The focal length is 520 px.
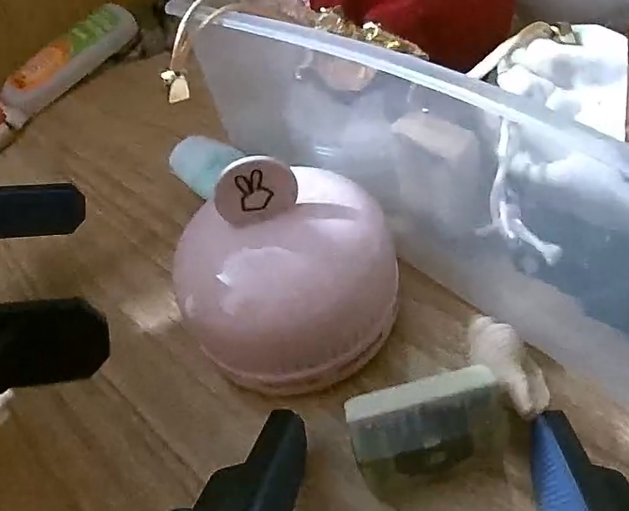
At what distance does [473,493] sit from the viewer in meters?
0.109

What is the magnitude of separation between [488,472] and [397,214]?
2.92 inches

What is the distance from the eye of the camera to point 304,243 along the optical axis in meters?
0.121

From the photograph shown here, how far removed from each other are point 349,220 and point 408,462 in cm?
5.8

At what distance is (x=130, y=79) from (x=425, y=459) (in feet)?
0.995

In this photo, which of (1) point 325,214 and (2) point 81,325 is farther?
(1) point 325,214

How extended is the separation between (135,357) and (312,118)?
9.3 centimetres

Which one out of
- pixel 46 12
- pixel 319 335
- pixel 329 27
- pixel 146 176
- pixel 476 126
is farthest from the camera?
pixel 46 12

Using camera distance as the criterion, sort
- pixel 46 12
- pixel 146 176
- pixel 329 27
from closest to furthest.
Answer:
pixel 329 27, pixel 146 176, pixel 46 12

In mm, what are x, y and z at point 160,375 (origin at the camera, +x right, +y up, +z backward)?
(-49, -36, -154)

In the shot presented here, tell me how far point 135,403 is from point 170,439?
0.75 inches

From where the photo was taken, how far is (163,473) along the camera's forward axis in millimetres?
131

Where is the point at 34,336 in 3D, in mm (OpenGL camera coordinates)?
(-59, -15, -95)

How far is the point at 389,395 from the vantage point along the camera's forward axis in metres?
0.107

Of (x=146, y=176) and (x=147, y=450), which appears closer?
(x=147, y=450)

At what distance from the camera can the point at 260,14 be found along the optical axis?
14.6 centimetres

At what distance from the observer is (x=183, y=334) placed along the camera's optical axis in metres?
0.162

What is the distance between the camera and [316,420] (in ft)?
0.435

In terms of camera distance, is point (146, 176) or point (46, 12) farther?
point (46, 12)

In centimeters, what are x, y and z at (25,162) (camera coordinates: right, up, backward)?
(-17.9, 5.8, -27.8)

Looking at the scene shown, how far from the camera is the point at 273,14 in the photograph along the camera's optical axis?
0.483 feet

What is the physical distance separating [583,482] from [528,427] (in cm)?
4.1

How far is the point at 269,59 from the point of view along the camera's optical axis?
139 mm
